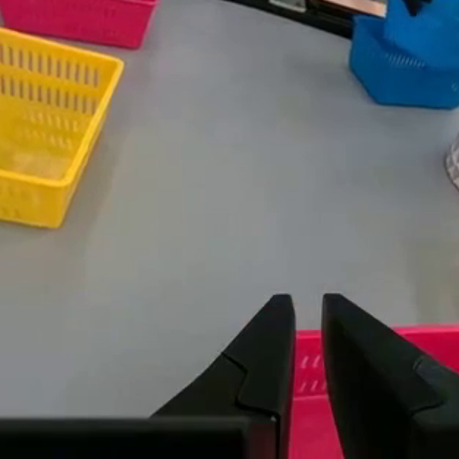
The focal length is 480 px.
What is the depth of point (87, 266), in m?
0.305
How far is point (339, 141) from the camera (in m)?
0.476
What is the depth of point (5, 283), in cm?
28.2
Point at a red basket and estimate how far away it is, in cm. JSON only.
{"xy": [94, 9], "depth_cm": 44.1}
